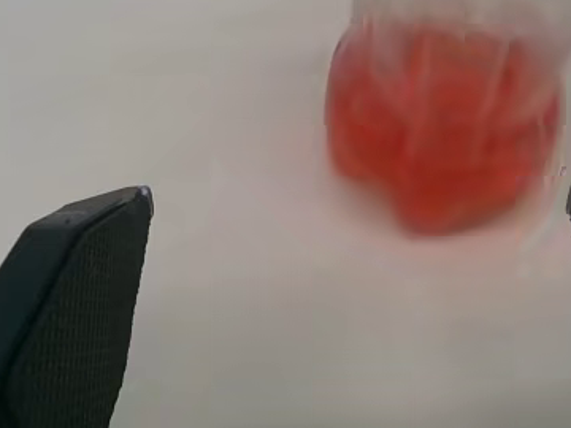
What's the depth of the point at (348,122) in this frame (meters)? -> The camera is separated from the point at (348,122) by 0.154 m.
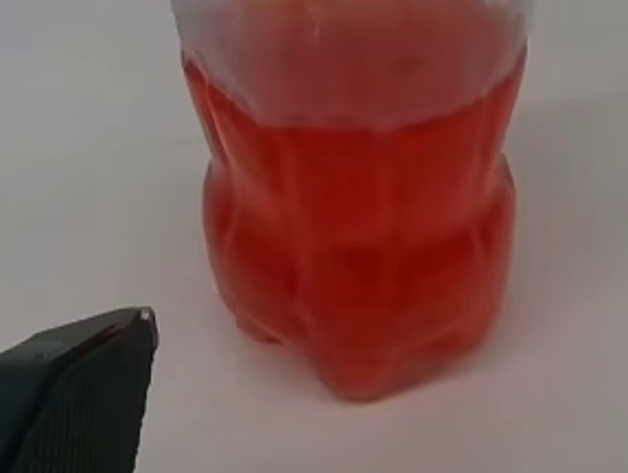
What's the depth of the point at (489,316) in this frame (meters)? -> The camera is separated from the point at (489,316) by 0.165 m.
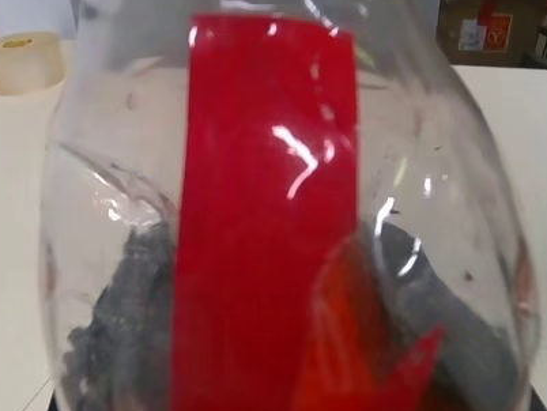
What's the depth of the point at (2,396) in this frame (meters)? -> The camera is separated from the point at (2,396) by 0.285 m.
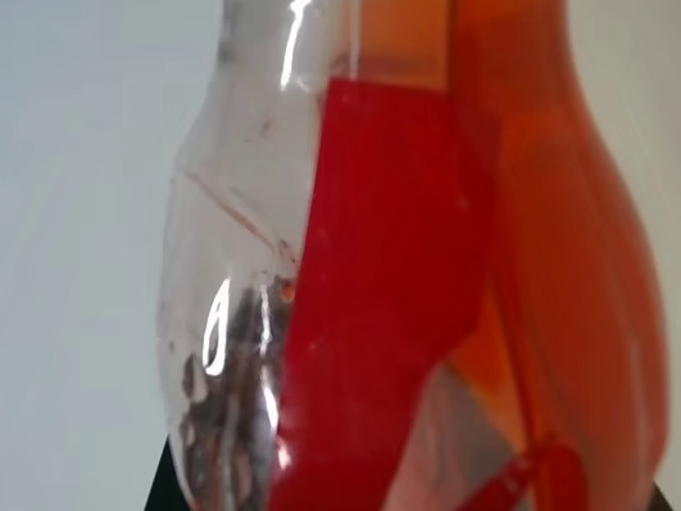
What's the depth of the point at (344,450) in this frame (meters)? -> The camera is separated from the point at (344,450) by 0.062 m.
